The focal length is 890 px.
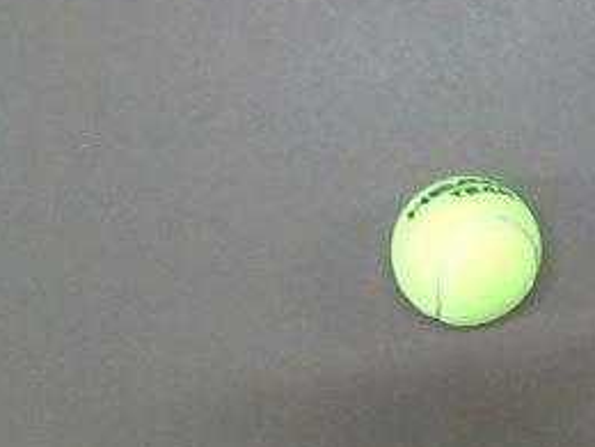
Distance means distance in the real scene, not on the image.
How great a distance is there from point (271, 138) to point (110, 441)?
0.169 m

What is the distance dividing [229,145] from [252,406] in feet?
0.419

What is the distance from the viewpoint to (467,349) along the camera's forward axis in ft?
1.397

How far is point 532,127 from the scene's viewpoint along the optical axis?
1.355ft

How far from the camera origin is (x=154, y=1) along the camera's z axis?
44.6 cm

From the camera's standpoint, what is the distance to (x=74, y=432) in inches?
18.39

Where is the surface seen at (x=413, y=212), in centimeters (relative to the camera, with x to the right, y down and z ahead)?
(5.1, -0.5, 38.8)

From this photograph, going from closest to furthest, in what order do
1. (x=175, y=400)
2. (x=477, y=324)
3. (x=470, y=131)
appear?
(x=477, y=324), (x=470, y=131), (x=175, y=400)

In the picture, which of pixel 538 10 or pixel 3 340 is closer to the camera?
pixel 538 10

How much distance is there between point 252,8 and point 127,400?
202 millimetres

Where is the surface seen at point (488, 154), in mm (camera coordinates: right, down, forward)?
(92, -33, 418)

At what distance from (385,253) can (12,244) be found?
0.611ft

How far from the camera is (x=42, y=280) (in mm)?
466

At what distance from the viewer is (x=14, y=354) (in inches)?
18.54

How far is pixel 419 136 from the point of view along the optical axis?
1.392 feet

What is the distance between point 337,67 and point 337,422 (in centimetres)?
17.2

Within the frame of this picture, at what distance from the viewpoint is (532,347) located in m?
0.419

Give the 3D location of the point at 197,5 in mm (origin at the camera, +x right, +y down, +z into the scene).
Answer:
(-48, -107, 442)

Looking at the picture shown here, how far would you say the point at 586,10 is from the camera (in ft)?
1.324

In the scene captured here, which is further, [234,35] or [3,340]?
[3,340]

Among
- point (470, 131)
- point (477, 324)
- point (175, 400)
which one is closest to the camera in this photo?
point (477, 324)

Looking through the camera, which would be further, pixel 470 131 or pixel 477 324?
pixel 470 131

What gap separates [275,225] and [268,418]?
0.094 m
